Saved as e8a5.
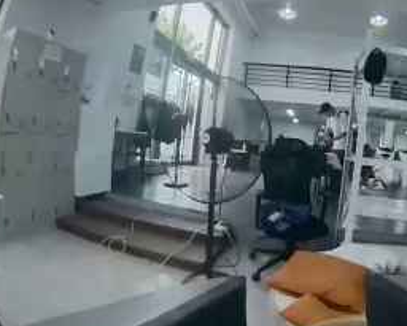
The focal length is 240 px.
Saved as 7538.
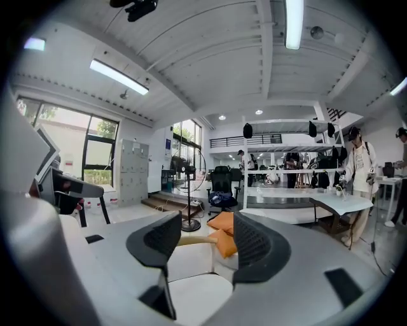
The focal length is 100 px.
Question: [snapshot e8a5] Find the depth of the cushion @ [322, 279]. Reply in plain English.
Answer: 1.17m from the camera.

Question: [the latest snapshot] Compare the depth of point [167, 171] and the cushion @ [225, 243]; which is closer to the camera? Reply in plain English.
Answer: The cushion @ [225, 243], it seems.

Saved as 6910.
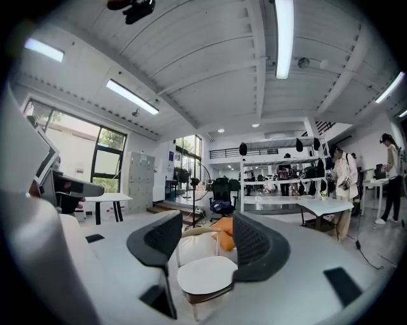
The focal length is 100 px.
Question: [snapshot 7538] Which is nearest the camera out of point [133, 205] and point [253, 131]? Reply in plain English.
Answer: Point [253, 131] is closer.

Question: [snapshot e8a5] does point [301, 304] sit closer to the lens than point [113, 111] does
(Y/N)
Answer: Y.

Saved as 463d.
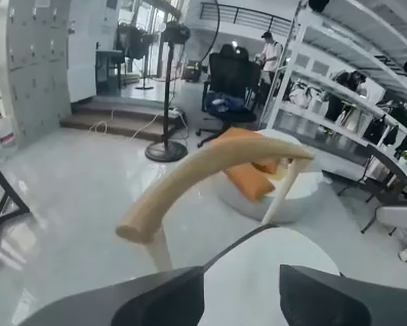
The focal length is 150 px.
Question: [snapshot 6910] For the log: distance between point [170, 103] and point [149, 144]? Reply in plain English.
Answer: approx 2.29m

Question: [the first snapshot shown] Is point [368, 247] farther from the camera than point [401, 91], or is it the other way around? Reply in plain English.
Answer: Point [401, 91] lies farther out.

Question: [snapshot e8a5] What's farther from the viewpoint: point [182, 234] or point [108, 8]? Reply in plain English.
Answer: The farther one is point [108, 8].

